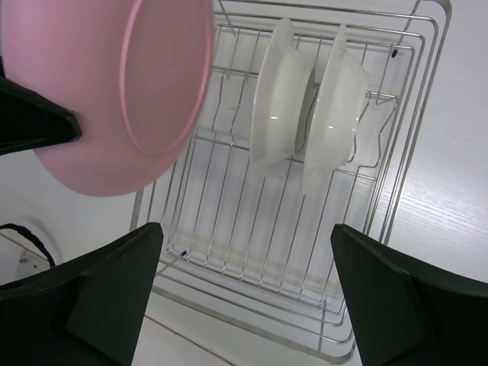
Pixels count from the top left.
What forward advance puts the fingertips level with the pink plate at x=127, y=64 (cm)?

Looks like 6.7 cm.

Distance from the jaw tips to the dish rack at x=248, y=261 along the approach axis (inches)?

It's 5.4 in.

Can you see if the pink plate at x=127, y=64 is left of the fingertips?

Yes.

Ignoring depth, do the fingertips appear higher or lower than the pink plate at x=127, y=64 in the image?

In the image, the fingertips appear lower than the pink plate at x=127, y=64.

